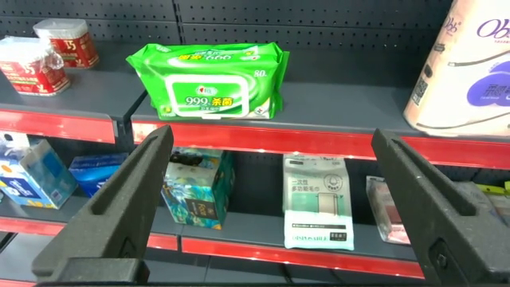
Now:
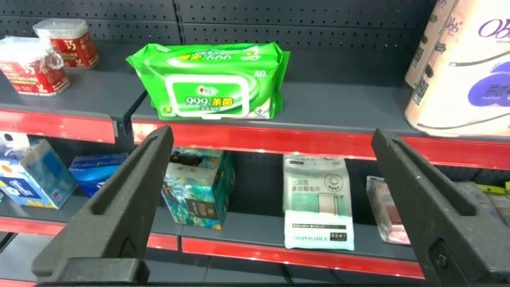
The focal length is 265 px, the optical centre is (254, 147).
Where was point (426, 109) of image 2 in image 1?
[425, 109]
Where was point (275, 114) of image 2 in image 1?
[275, 114]
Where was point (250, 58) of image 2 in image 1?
[250, 58]
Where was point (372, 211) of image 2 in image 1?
[372, 211]
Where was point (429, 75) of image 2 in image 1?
[428, 75]
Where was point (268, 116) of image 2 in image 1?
[267, 116]
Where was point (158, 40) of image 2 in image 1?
[158, 40]
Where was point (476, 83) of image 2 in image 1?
[474, 83]
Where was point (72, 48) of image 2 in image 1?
[72, 48]
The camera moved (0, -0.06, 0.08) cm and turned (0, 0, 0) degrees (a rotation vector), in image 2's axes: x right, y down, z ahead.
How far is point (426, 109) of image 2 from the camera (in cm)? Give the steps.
In image 1: (425, 109)
Lens distortion: small
Corrected for the turn = (425, 109) rotated by (0, 0, 0) degrees = (425, 109)
Shift in x = 425 - 426 = -1 px, too small to triangulate
Depth by eye ≈ 37.4 cm
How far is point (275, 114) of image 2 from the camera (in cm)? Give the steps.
In image 1: (275, 114)
Lens distortion: small
Corrected for the turn = (275, 114) rotated by (0, 0, 0) degrees = (275, 114)
Shift in x = 275 - 275 = 0 px, too small to triangulate
Depth by eye ≈ 41.6 cm
